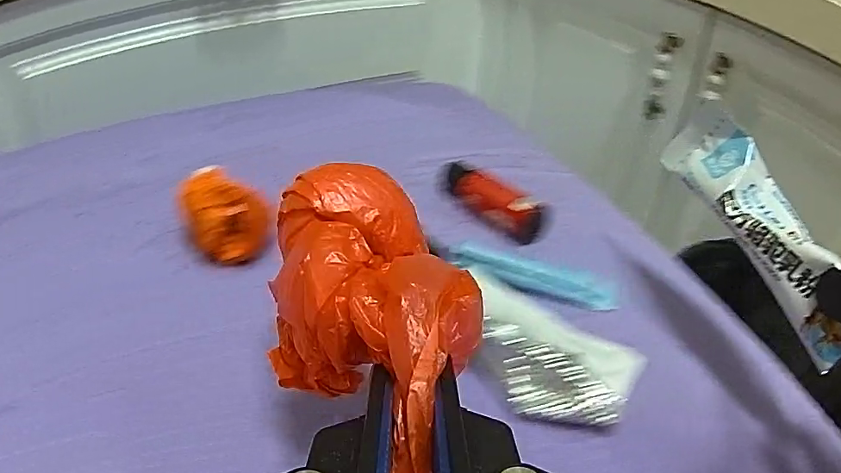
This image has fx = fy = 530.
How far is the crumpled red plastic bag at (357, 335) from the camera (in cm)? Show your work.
True size ≈ 4.8 cm
Opposite edges: (309, 391), (431, 252)
Apparent size = √((431 - 309)² + (391 - 252)²) = 185 px
Distance from the camera = focal length × true size / apparent size = 530 × 4.8 / 185 = 13.8 cm
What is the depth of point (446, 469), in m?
0.083
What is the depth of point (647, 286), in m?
0.274
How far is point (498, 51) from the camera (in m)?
0.850
